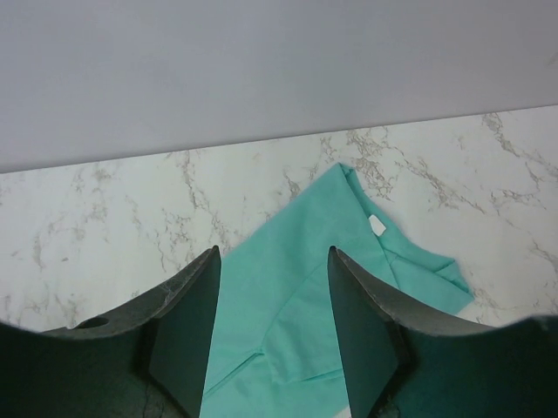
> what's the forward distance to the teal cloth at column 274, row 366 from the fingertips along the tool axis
~3.3 centimetres
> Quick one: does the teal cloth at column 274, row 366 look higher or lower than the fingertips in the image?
lower
